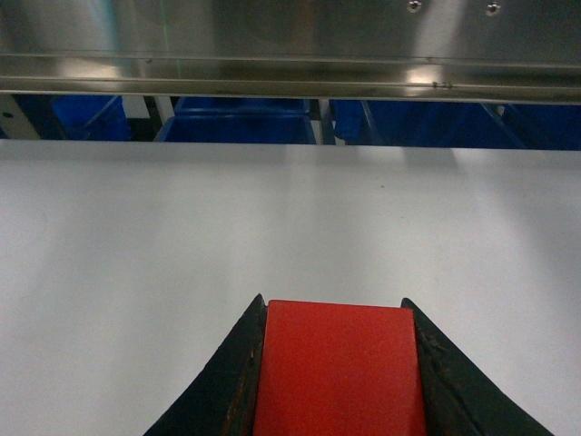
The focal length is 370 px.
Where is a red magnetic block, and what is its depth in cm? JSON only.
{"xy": [339, 371], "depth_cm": 7.6}
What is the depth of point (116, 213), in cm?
35.2
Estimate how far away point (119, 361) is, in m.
0.266
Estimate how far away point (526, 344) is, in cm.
28.3
